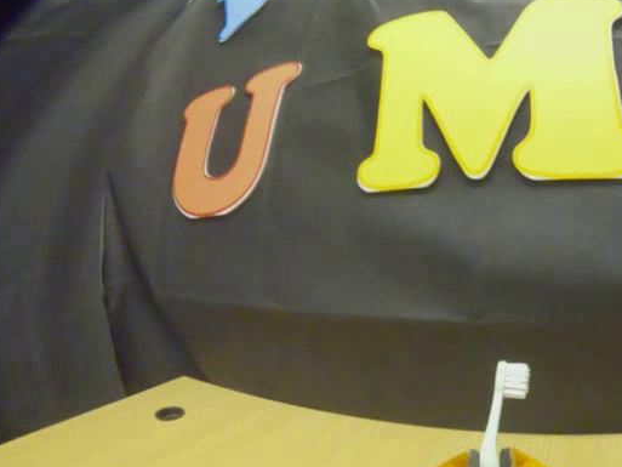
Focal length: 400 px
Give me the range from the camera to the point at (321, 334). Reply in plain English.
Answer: Maybe 510mm.
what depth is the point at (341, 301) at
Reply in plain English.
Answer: 496mm from the camera.
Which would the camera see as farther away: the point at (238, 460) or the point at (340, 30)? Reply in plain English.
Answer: The point at (340, 30), I'd say.
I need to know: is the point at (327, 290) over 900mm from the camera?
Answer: no
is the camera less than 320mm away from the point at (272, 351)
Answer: no
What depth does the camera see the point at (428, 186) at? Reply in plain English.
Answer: It's 455mm away.
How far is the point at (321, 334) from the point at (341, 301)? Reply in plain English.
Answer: About 60mm.
